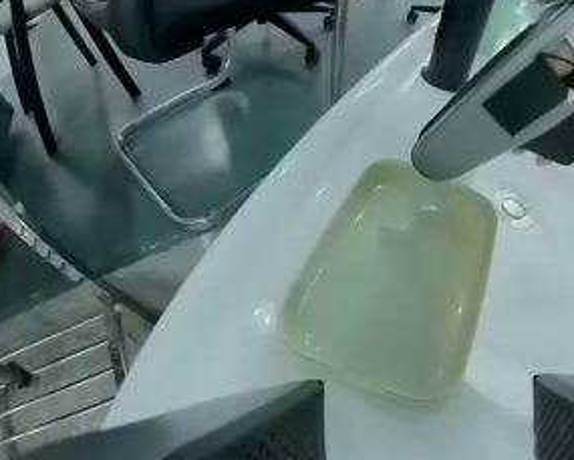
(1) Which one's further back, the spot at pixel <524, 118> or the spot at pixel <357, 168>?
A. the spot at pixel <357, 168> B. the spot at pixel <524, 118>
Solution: A
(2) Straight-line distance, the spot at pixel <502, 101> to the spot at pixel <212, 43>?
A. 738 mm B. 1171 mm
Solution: B
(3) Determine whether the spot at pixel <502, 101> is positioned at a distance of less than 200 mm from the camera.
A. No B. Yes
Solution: B
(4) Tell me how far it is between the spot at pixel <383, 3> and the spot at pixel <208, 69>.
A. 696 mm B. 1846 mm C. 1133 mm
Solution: C
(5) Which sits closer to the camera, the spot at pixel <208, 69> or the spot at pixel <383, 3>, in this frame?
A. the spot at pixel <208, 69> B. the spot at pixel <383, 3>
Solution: A
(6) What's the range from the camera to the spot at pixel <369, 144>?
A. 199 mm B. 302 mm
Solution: A
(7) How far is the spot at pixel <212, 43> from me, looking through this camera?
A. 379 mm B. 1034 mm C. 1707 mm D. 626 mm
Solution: B
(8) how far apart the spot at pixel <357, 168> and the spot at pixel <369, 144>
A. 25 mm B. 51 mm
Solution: A
